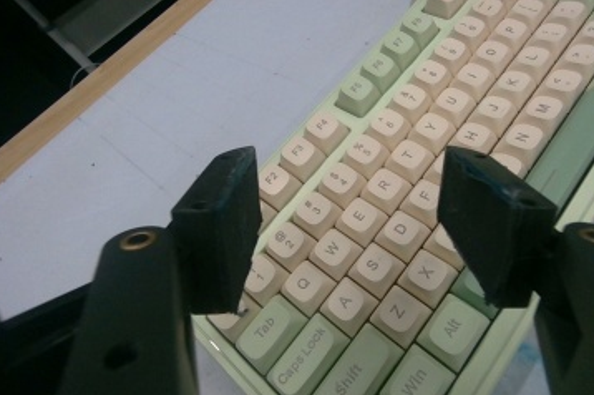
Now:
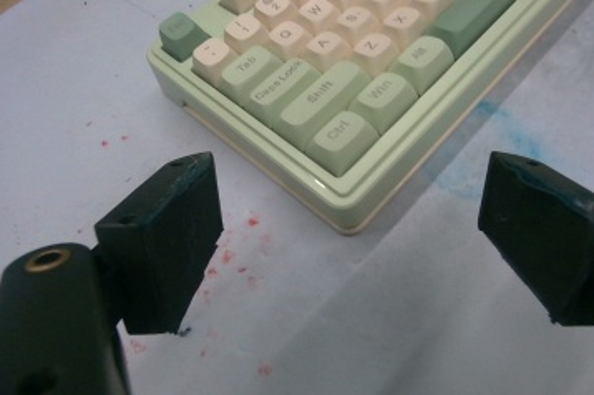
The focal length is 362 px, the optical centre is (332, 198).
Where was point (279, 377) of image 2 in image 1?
out of view
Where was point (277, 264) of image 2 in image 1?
out of view
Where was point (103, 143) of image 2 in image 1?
hidden
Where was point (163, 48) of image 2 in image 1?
hidden
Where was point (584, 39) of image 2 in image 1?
out of view
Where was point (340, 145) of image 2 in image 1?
out of view
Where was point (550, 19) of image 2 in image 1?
hidden
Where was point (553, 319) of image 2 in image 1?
on the gripper
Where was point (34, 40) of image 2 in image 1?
[44, 211]
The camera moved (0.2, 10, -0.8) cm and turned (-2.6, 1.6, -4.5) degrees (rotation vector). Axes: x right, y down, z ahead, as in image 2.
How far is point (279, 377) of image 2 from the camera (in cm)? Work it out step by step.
Same point in image 1: out of view, so can't triangulate
Depth ≈ 12.1 cm
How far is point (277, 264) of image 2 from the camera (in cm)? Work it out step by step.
Same point in image 1: out of view, so can't triangulate
Depth ≈ 14.1 cm
